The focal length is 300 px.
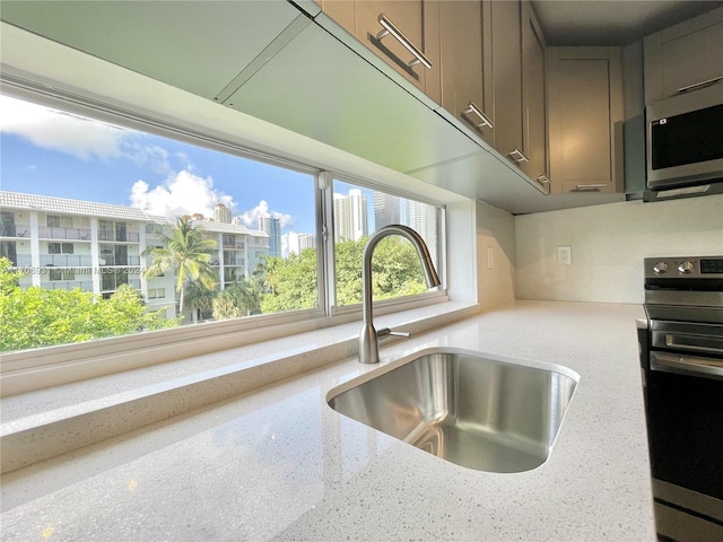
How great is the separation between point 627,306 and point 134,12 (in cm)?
237

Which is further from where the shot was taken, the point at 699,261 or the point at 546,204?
the point at 546,204

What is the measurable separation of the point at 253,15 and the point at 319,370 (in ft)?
2.53

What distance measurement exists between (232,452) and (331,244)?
0.86 m

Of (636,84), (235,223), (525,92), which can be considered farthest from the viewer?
(636,84)

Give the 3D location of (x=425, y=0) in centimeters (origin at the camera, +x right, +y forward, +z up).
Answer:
(14, 67, 60)

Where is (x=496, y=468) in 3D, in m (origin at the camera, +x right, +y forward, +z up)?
(0.36, 0.81, -0.53)

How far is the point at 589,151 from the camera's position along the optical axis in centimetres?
159

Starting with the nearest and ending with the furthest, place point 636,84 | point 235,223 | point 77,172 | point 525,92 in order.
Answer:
point 77,172 → point 235,223 → point 525,92 → point 636,84

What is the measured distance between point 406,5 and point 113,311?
0.94 metres

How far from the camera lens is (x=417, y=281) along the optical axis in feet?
5.71

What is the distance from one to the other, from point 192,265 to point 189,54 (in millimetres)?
524

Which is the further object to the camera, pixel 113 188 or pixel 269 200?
pixel 269 200

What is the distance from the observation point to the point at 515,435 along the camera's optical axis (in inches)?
35.0

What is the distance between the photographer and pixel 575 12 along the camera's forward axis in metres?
1.40

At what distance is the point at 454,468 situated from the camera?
419 millimetres

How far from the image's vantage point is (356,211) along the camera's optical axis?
1.38 m

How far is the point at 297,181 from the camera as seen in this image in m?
1.17

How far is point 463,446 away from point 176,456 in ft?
2.55

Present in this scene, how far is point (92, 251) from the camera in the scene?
71 centimetres

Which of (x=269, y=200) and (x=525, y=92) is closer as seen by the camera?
(x=269, y=200)

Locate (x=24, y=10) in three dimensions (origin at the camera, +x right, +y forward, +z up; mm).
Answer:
(-489, 439, 378)

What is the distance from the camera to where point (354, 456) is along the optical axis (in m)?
0.45
